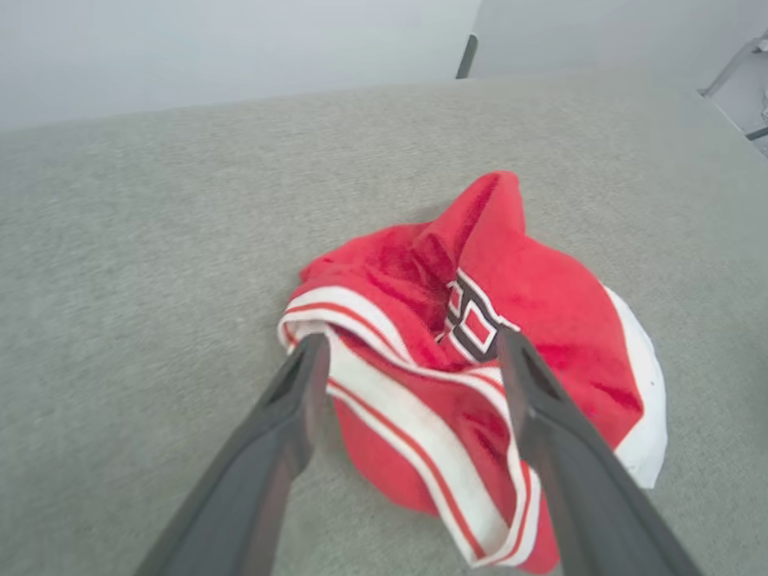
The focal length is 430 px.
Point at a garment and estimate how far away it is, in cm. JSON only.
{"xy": [434, 460], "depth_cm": 16.3}
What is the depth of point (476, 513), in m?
0.16
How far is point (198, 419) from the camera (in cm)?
20.0
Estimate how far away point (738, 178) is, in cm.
48.7
